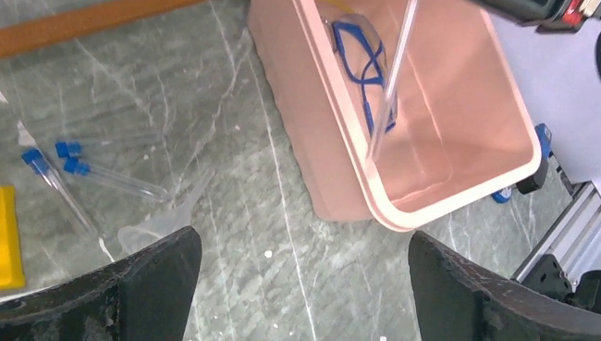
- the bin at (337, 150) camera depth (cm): 31.8
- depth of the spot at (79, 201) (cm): 33.9
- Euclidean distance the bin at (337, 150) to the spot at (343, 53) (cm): 21.4
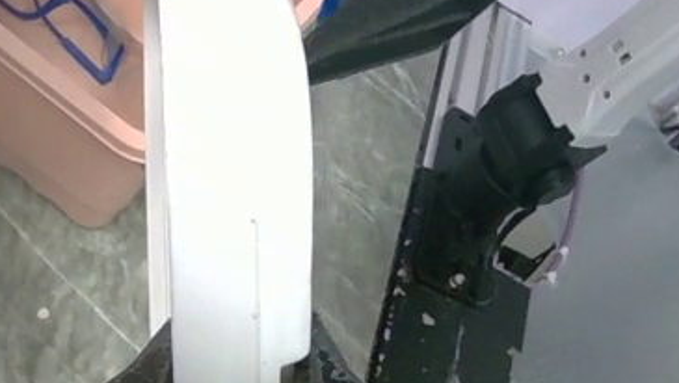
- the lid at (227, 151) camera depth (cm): 10.0
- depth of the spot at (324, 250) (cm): 62.0
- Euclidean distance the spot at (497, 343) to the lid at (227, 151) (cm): 58.6
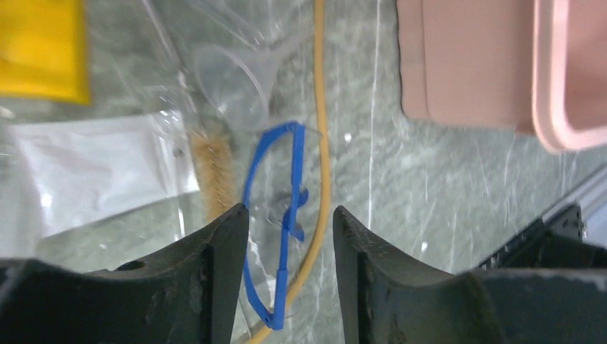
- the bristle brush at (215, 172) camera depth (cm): 22.0
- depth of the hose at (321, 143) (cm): 27.0
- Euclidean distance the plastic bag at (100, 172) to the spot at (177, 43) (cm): 10.1
